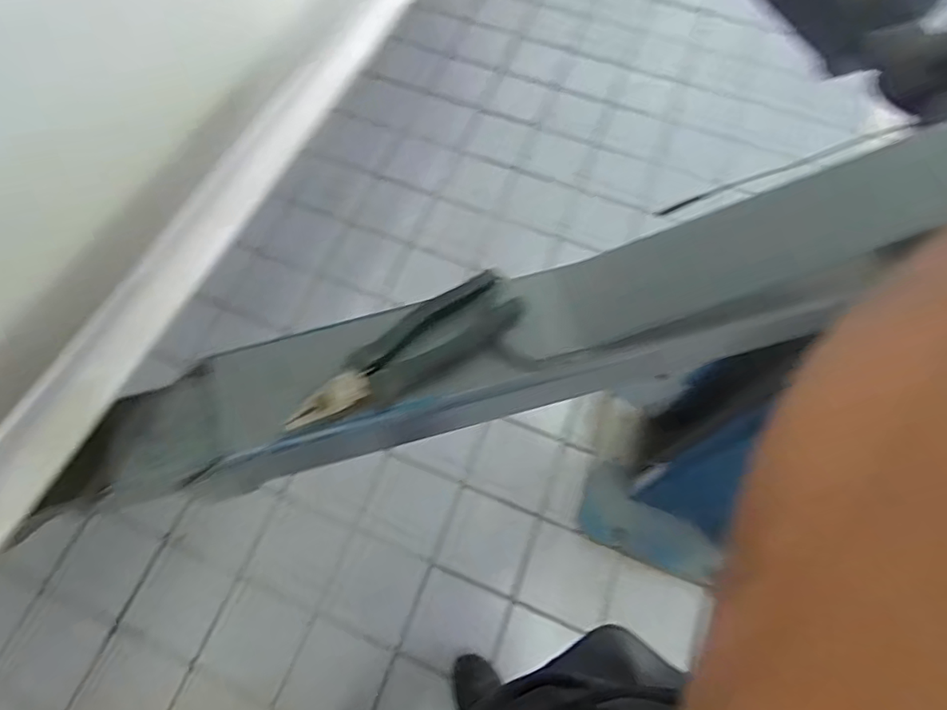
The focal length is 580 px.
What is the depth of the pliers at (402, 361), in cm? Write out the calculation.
Edges: (284, 432), (508, 296)
Actual size across the view ≈ 20.8 cm
Apparent size = √((508 - 284)² + (432 - 296)²) = 262 px
Depth = focal length · actual size / apparent size = 580 · 20.8 / 262 = 46.0 cm
